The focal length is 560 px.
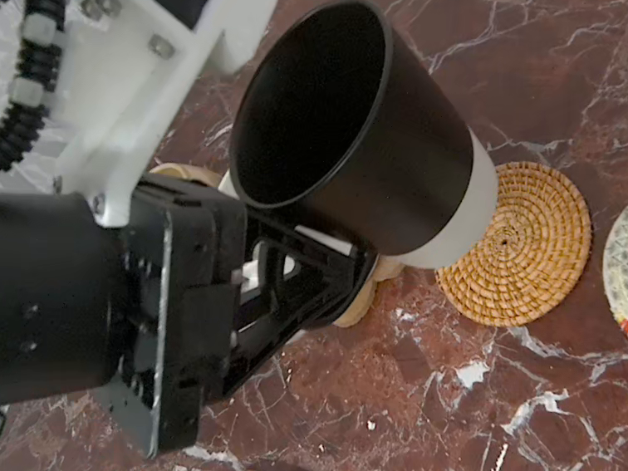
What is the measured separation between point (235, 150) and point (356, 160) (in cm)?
7.0

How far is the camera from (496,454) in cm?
31.3

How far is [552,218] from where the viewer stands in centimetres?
33.6

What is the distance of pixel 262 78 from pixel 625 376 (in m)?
0.235

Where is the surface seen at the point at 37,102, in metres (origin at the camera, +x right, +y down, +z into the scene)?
(-0.071, -0.033, 0.162)

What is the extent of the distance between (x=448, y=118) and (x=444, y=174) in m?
0.022

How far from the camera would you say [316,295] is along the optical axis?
0.233 meters

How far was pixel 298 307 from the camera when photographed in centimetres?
22.9

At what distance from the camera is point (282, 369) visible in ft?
1.460

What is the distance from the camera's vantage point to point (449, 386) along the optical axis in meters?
0.348

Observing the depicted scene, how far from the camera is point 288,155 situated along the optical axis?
0.891 ft

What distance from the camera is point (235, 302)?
0.173 metres

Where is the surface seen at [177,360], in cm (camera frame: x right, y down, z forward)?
(-3.5, 3.1, 15.8)

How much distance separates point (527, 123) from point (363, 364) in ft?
0.647

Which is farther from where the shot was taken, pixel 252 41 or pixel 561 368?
pixel 561 368

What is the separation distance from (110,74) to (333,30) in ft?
0.346

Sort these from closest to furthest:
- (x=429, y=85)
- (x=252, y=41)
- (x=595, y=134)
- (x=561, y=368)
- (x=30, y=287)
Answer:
(x=30, y=287) < (x=252, y=41) < (x=429, y=85) < (x=561, y=368) < (x=595, y=134)

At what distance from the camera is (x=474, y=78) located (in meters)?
0.426

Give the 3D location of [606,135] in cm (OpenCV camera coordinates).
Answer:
(18.9, -6.0, 33.7)

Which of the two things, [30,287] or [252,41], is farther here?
[252,41]

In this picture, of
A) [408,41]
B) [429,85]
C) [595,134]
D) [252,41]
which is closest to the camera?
[252,41]

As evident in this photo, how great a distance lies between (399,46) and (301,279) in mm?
96
